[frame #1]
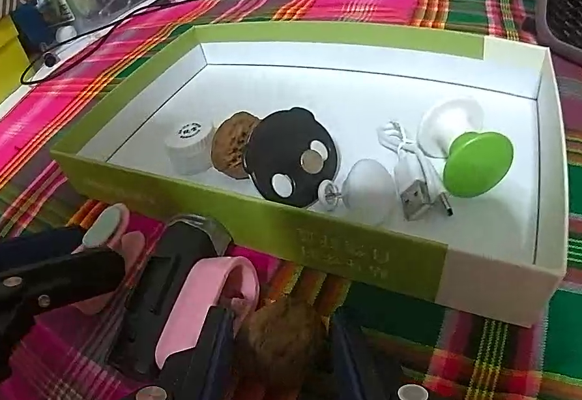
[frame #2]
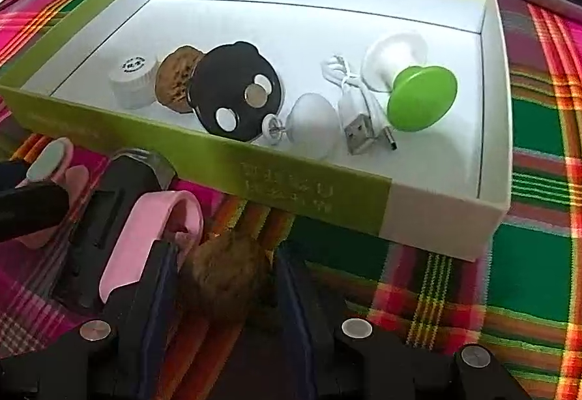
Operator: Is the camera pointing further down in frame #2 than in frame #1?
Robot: yes
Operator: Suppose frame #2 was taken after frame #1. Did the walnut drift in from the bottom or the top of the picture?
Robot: the bottom
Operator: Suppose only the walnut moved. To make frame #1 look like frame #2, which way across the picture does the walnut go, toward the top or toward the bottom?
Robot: toward the top
